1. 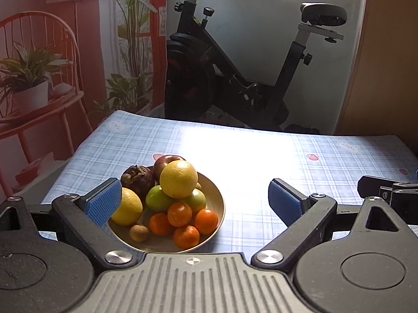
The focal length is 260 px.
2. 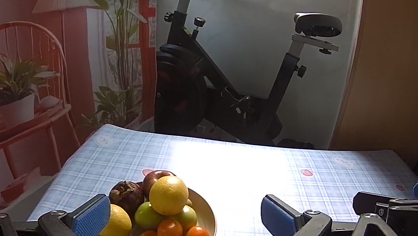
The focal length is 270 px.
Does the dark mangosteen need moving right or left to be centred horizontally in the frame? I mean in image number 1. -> right
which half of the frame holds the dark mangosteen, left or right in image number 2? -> left
